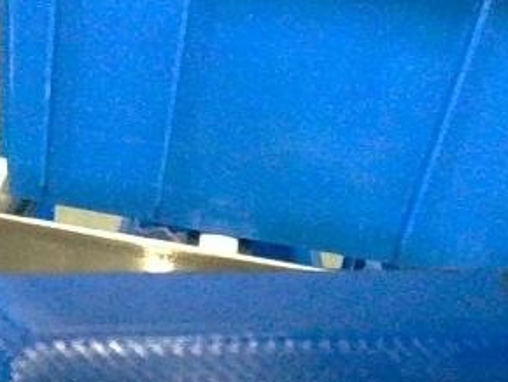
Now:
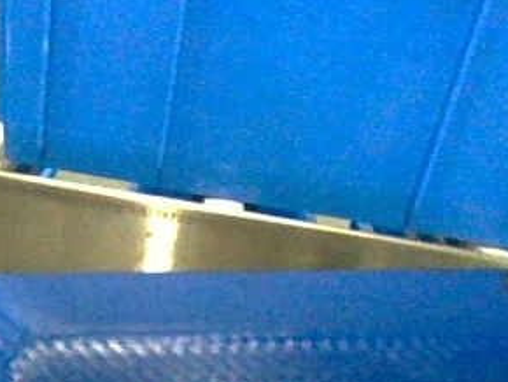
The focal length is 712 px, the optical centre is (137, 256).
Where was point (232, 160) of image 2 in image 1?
[227, 197]
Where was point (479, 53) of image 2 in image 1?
[463, 99]
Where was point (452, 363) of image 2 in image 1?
on the gripper
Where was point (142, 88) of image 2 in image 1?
[141, 129]
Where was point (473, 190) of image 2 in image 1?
[459, 226]
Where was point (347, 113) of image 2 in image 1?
[337, 153]
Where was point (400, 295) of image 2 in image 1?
on the gripper
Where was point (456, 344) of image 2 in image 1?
on the gripper
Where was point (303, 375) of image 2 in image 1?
on the gripper
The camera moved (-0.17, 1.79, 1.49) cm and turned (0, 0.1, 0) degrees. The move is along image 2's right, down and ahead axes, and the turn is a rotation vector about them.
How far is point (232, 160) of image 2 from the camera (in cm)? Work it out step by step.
Match in image 1: (227, 197)
Lens distortion: small
Corrected for the turn = (227, 197) rotated by (0, -0.1, 0) degrees = (226, 197)
Parallax in y = 197 - 160 = 37 px
Pixels from centre = 197 - 256 = -59 px
Depth = (focal length × move down - pixels from centre × move ahead) / parallax = (712 × 1.79 - (-59) × 1.49) / 37 = (1274.48 - (-87.91)) / 37 = 1362.39 / 37 = 36.8 cm
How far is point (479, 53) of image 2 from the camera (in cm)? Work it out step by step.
Match in image 1: (463, 99)
Lens distortion: small
Corrected for the turn = (463, 99) rotated by (0, -0.1, 0) degrees = (461, 99)
Parallax in y = 99 - 53 = 46 px
Pixels from centre = 99 - 256 = -157 px
Depth = (focal length × move down - pixels from centre × move ahead) / parallax = (712 × 1.79 - (-157) × 1.49) / 46 = (1274.48 - (-233.93)) / 46 = 1508.41 / 46 = 32.8 cm
